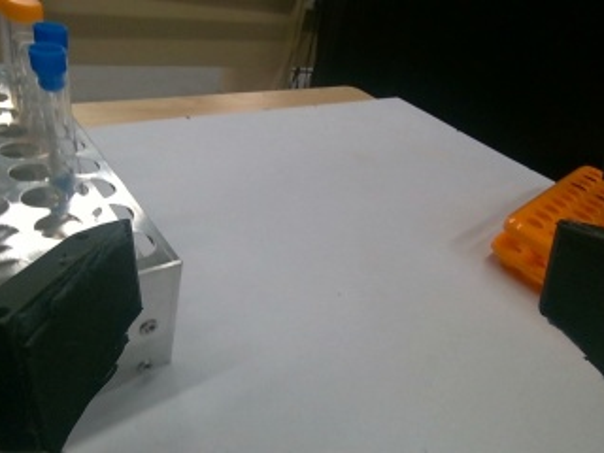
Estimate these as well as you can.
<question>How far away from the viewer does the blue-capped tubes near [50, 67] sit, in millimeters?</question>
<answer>198 millimeters</answer>
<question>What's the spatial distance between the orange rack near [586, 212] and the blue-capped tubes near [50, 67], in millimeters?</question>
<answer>438 millimeters</answer>
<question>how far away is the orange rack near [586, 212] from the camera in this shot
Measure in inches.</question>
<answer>15.2 inches</answer>
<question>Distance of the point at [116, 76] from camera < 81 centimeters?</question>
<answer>no</answer>
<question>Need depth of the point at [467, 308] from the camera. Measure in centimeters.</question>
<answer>31.0 centimeters</answer>
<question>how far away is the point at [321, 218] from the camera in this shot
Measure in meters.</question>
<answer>0.362 meters</answer>
